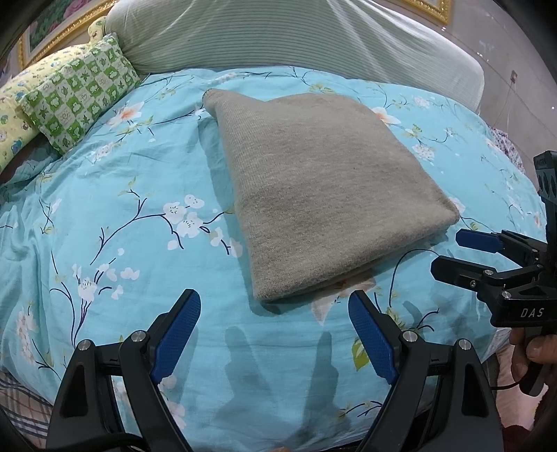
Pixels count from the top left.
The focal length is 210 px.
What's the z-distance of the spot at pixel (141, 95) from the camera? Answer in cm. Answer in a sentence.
The camera is separated from the spot at pixel (141, 95) by 37.2 centimeters.

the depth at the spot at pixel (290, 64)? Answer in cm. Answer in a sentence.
Seen from the camera, the spot at pixel (290, 64) lies at a depth of 44.3 centimeters.

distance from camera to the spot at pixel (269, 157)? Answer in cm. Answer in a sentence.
The spot at pixel (269, 157) is at a depth of 17.5 centimeters.

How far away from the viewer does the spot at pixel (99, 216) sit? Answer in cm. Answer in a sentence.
The distance from the camera to the spot at pixel (99, 216) is 18.0 centimeters.

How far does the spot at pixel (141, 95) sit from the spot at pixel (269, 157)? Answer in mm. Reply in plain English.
Straight-line distance, the spot at pixel (269, 157) to the spot at pixel (141, 95): 462 millimeters.

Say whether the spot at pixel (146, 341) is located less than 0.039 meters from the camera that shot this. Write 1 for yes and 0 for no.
0

